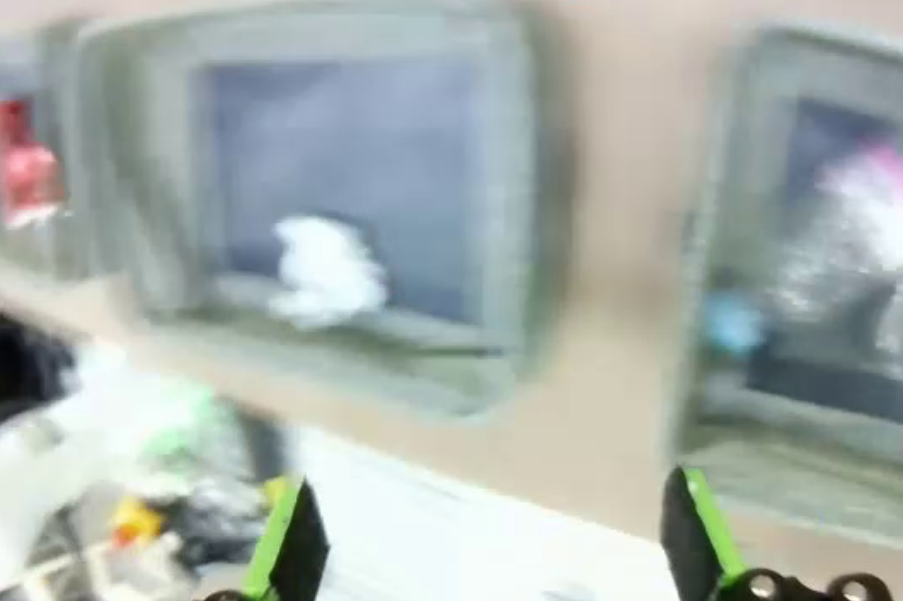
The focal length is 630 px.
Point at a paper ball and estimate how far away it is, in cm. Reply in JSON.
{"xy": [326, 268], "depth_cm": 38.5}
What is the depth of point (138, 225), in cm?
39.8
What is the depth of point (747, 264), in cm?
29.5
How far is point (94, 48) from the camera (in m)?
0.32
